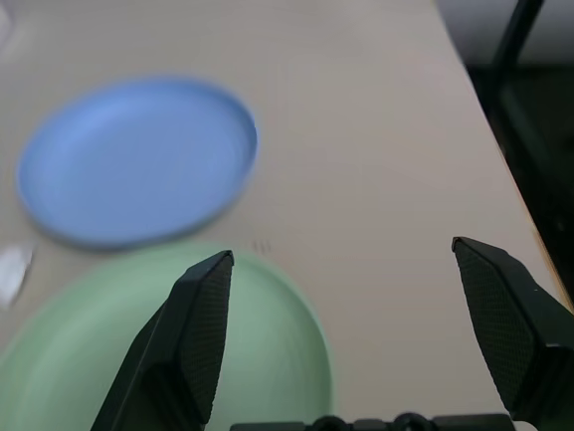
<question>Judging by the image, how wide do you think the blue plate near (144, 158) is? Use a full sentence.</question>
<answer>The estimated width of the blue plate near (144, 158) is 0.194 m.</answer>
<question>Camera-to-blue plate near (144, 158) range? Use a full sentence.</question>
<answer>By my estimate, the blue plate near (144, 158) is 0.344 m from the camera.</answer>
